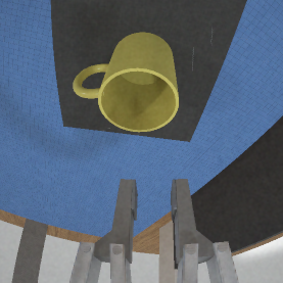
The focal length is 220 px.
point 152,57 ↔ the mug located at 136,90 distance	8.7 cm.
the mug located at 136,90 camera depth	27.2 cm.
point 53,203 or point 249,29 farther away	Point 53,203.
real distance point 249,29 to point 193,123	17.1 cm.
